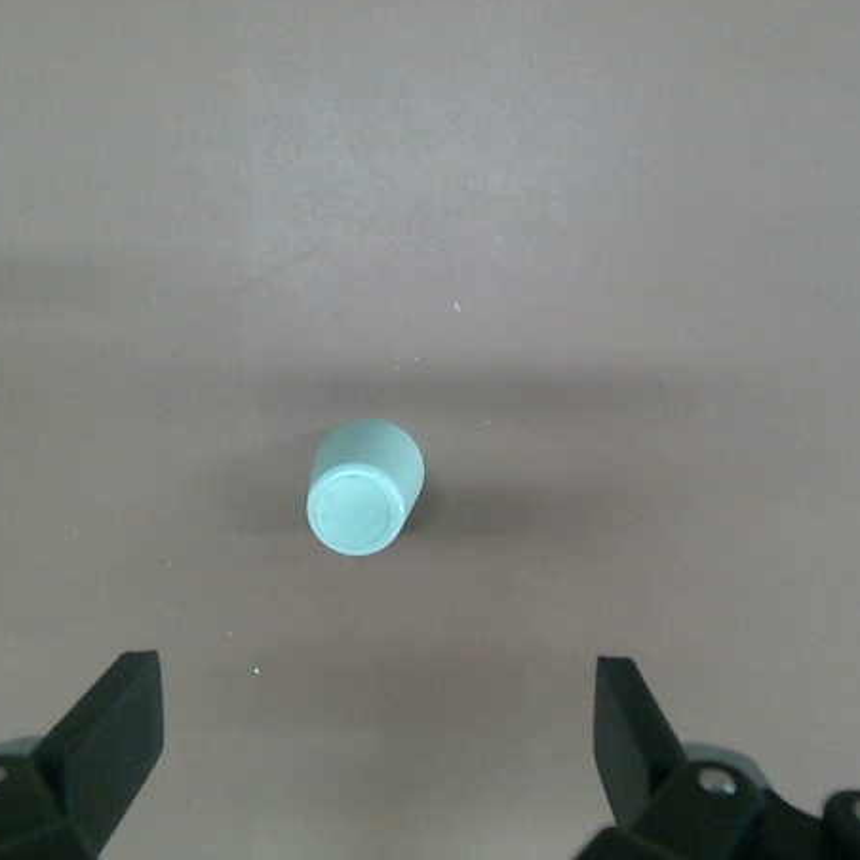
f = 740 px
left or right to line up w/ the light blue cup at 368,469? Left, judging by the image.
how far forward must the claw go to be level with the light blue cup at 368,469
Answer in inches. The light blue cup at 368,469 is 10.0 in ahead.
